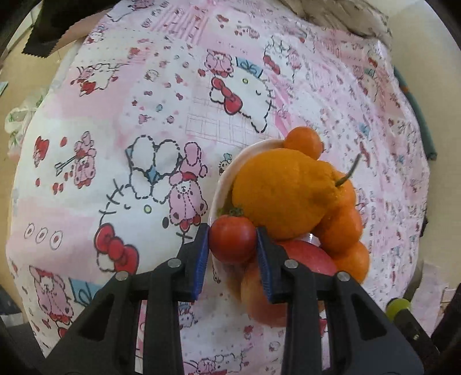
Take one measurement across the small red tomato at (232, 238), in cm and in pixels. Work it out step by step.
Physical size ≈ 3.4 cm
Endpoints: (230, 264), (234, 216)
Size in pixels = √((234 - 230)² + (264 - 216)²) = 48 px
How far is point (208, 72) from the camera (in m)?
0.198
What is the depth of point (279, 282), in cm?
7.0
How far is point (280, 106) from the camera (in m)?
0.239
